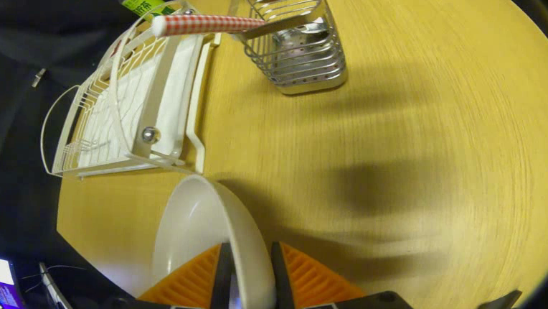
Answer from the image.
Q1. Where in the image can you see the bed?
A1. No bed visible.

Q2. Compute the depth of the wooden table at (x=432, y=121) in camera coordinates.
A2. 14.9 cm.

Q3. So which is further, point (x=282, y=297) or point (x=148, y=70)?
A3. Point (x=148, y=70).

